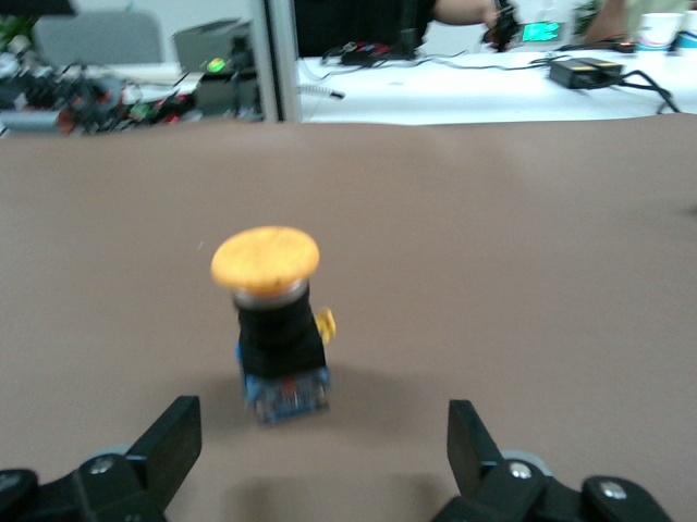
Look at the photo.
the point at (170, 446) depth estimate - 124 millimetres
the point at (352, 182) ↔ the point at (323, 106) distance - 348 millimetres
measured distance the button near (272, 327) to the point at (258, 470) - 54 millimetres
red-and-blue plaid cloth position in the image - red-and-blue plaid cloth not found
